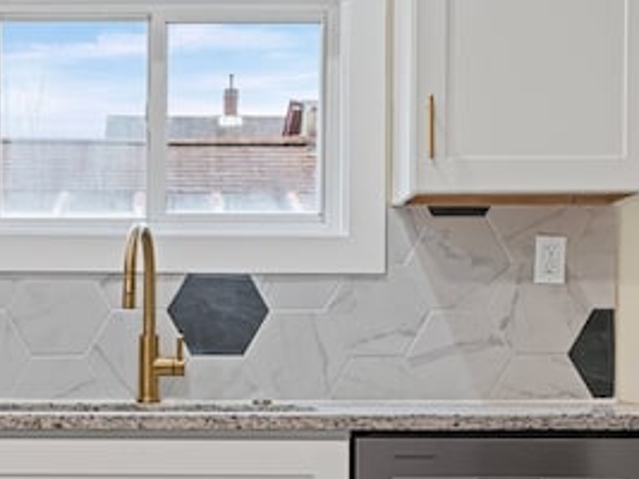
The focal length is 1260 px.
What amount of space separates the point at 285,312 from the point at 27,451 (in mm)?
822

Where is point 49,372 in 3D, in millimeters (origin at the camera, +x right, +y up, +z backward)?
(-639, -313, -2929)

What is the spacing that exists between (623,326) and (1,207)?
4.96 ft

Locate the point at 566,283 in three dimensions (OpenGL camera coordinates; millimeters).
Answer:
(574, -108, -3081)

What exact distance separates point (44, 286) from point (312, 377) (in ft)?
2.21

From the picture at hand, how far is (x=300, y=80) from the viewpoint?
3.15 meters

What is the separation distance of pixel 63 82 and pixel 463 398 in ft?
4.04

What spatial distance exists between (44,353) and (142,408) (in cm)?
35

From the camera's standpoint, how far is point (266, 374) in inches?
118

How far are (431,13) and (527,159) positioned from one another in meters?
0.37

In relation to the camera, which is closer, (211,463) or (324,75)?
(211,463)

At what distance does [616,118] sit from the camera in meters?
2.80

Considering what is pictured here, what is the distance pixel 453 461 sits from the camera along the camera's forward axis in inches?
96.4

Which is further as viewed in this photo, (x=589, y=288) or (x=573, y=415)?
(x=589, y=288)

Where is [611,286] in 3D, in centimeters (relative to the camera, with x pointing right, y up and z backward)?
(68, -11, -309)

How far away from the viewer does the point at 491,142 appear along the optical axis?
278 centimetres

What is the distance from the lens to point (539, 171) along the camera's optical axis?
110 inches

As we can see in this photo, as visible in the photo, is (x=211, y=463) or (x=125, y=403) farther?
(x=125, y=403)

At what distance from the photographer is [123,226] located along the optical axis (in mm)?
3020

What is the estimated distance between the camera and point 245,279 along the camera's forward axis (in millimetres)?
3000

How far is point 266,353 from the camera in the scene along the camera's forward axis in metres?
2.99
